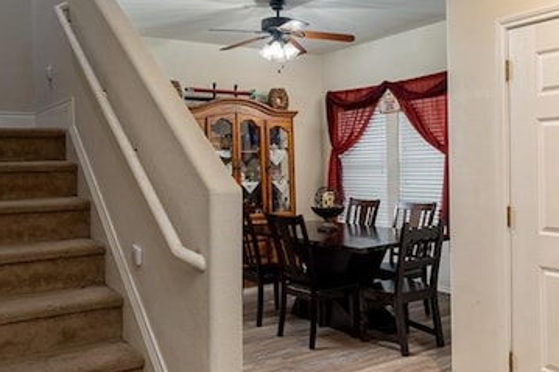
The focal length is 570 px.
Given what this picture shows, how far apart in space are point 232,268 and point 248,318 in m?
3.13

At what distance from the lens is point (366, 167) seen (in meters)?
6.52

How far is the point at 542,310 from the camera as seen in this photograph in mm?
2816

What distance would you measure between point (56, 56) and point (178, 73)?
2.83m

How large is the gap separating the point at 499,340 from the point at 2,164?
2693mm

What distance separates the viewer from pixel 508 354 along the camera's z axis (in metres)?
2.96

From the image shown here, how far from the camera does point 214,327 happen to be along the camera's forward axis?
70.8 inches

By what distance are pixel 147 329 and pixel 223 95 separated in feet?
14.8

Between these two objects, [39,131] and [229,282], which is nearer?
[229,282]

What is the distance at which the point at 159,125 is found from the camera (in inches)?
82.9

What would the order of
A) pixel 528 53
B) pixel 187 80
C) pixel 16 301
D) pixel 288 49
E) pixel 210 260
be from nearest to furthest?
pixel 210 260, pixel 16 301, pixel 528 53, pixel 288 49, pixel 187 80

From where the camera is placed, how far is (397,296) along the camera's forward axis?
3.85 meters

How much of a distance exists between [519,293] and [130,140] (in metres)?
2.06

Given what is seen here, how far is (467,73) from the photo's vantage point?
309 centimetres

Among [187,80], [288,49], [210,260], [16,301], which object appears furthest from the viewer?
[187,80]

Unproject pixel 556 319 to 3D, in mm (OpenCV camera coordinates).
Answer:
(1350, 651, 2757)

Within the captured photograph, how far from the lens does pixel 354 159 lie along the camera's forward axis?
6.67 metres

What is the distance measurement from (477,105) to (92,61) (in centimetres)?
201

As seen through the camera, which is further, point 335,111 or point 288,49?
point 335,111

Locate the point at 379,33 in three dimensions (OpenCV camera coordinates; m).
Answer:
(1.06, -1.62, 5.96)

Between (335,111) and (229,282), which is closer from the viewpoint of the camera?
(229,282)

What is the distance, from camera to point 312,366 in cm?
366

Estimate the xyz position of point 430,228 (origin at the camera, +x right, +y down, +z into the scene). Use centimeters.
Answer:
(106, 29, 397)
